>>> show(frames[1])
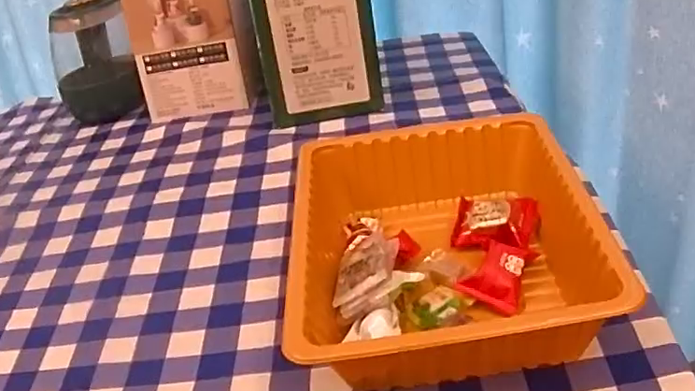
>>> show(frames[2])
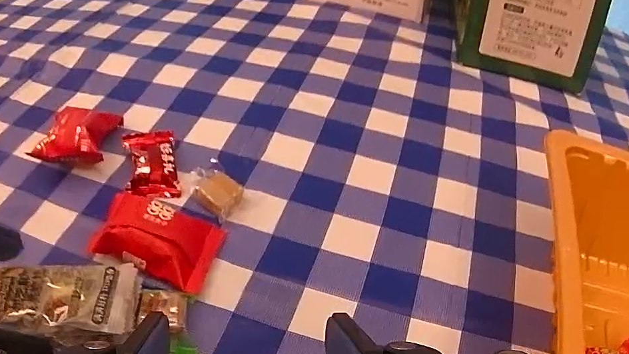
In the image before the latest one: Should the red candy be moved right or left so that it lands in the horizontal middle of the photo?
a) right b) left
b

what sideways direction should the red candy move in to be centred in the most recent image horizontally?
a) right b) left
a

